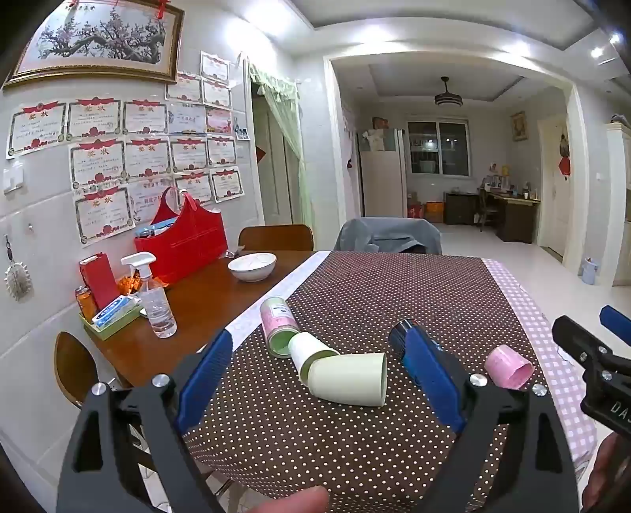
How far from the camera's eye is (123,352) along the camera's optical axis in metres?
0.431

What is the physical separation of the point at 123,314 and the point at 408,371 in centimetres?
77.0

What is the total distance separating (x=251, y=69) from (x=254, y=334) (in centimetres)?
192.3

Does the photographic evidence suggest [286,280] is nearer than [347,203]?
Yes

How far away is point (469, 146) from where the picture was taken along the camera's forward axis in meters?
3.941

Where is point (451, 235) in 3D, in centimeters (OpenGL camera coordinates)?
(223.7, 35.9, -355.2)

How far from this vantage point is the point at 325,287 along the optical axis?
27.08 inches

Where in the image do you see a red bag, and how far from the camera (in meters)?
(185, 241), 0.889 meters

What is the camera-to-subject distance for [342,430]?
0.265 metres

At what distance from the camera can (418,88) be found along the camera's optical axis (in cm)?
335.9

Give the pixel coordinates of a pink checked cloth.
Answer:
[553, 355]

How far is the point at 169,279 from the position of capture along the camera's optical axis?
0.824m

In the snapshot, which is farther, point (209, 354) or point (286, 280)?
point (286, 280)

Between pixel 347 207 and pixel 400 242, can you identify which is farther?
pixel 347 207

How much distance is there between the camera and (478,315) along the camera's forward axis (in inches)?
18.16

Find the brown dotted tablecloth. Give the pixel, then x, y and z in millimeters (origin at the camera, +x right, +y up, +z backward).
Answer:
[355, 296], at (105, -104, -626)

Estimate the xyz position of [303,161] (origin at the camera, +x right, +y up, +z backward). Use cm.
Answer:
(-13.3, 101.0, -244.3)

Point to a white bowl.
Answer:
(252, 265)

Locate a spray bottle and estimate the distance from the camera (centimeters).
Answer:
(155, 298), 48.9 centimeters

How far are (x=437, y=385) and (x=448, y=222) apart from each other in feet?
16.273

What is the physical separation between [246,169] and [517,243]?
13.091 feet

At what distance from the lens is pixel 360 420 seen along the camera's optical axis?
0.278 metres

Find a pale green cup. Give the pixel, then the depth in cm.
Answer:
(349, 379), 27.8 cm
